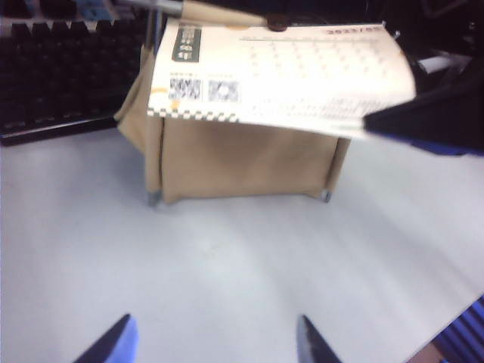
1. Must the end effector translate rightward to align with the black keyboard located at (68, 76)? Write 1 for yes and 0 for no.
0
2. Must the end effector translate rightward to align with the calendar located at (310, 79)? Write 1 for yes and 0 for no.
1
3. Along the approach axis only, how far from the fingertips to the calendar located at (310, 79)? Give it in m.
Approx. 0.146 m
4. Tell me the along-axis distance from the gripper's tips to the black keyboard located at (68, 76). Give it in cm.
Approx. 28.1 cm
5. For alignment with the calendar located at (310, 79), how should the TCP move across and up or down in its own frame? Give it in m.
0.045 m right; 0.034 m up
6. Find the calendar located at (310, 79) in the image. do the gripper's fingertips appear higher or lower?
Lower
